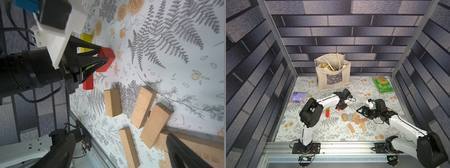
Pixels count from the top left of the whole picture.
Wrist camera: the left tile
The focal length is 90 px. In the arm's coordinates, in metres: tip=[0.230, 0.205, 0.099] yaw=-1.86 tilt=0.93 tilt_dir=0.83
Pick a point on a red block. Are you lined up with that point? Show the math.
Red block: pixel (110, 54)
Going straight down, the gripper lands at: (158, 116)
Gap right in the picture ≈ -0.129 m
Gap up in the picture ≈ 0.105 m
Picture right, in the arm's axes = (cos(yaw), sin(yaw)) = (cos(-1.86), sin(-1.86)) = (-0.285, -0.958)
Picture up, in the arm's axes = (-sin(yaw), cos(yaw)) = (0.958, -0.285)
Move = gap right · picture right + gap up · picture up = -0.129 · (-0.285, -0.958) + 0.105 · (0.958, -0.285) = (0.137, 0.094) m
Goal = tip + move = (0.230, 0.205) + (0.137, 0.094) = (0.367, 0.299) m
Distance to move = √(0.137² + 0.094²) = 0.166 m
Lined up (within 0.02 m)? 0.166 ≥ 0.02, so no
